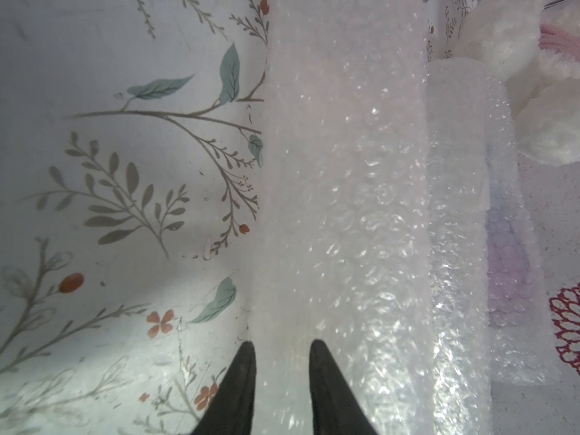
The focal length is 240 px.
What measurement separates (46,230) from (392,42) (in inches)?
6.60

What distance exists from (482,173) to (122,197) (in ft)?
0.640

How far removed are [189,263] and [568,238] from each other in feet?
2.183

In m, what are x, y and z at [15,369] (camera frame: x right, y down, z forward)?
(-0.094, 0.049, 0.082)

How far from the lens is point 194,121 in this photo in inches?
4.44

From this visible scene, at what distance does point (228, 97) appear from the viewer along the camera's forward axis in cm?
12.2

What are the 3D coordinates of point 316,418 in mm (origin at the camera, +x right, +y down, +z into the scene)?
(8, 58, 76)

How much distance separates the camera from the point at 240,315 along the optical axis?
134mm

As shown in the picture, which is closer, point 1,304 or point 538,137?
point 1,304

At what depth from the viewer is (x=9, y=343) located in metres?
0.081

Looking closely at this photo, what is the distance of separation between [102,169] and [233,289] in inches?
3.07

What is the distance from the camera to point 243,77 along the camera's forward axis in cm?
12.6

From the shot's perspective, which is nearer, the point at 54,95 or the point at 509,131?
the point at 54,95

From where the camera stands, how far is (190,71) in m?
0.110

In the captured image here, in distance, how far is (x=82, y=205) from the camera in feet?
0.294

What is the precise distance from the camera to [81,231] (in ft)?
0.295

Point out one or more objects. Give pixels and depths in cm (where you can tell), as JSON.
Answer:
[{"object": "bubble wrap", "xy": [342, 188]}, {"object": "purple vase", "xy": [508, 263], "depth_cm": 19.2}]

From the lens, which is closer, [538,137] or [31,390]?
[31,390]
